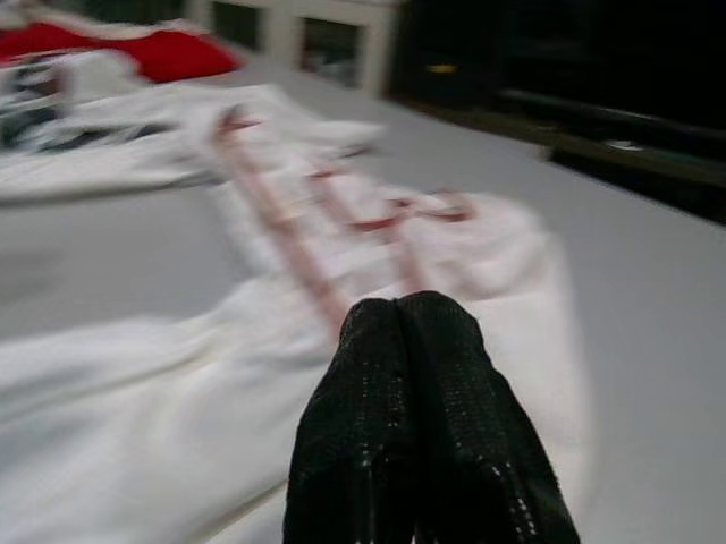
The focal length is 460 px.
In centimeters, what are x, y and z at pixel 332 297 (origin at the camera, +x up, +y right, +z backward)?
(-1.7, -1.6, -25.3)

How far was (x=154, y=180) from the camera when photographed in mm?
395

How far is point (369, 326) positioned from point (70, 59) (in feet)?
2.333

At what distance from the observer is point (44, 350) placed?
0.205 metres

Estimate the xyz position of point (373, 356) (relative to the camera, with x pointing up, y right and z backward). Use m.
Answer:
(-0.014, 0.002, -0.072)

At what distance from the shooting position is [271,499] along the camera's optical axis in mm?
162

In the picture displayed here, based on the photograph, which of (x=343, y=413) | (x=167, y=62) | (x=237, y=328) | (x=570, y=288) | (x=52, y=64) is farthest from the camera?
(x=167, y=62)

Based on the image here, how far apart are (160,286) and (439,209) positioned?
0.237 m

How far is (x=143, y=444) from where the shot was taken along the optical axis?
17.4cm

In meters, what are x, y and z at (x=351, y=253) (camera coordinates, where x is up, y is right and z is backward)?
(0.009, -0.008, -0.296)

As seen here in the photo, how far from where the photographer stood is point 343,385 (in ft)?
0.221

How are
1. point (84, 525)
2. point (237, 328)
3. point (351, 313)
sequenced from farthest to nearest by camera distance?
point (237, 328), point (84, 525), point (351, 313)

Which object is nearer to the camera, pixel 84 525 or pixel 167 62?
pixel 84 525

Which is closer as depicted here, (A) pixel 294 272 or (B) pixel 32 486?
(B) pixel 32 486

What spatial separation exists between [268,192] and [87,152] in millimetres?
173

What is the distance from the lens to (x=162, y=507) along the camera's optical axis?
0.155 m

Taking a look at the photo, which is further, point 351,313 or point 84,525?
point 84,525

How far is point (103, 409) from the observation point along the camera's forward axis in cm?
18.5

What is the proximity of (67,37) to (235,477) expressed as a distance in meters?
0.764

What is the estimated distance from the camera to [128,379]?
19.9cm

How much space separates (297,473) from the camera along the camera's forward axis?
0.061 metres

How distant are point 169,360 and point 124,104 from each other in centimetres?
51.6
